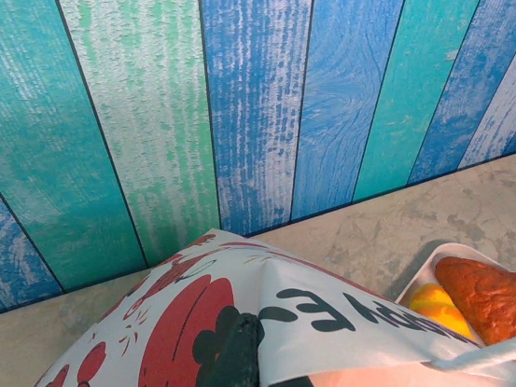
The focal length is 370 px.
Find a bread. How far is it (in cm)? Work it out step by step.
Location: (501, 303)
Edges: (482, 338), (500, 269)
Apparent span = √((500 - 482)² + (338 - 269)²) = 71 px
Real span ≈ 7.0 cm
Depth = focal length · real span / apparent span = 370 · 7.0 / 71 = 36.5 cm
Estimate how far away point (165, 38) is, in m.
0.275
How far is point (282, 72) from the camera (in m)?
0.332
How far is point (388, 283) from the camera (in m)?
0.406
